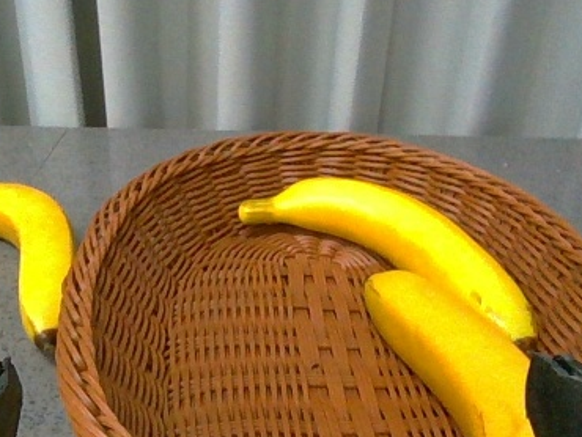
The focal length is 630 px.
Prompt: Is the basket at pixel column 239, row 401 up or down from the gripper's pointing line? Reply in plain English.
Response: For pointing at the basket at pixel column 239, row 401, the required vertical shift in the gripper's own frame is down.

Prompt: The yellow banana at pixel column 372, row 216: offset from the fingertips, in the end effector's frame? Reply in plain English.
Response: Using the gripper's own axes, the move from the fingertips to the yellow banana at pixel column 372, row 216 is 9.5 cm right, 11.7 cm down and 26.7 cm forward.

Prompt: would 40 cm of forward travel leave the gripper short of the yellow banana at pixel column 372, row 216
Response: no

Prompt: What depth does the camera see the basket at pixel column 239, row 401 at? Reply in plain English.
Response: The basket sits 29.5 cm from the camera.

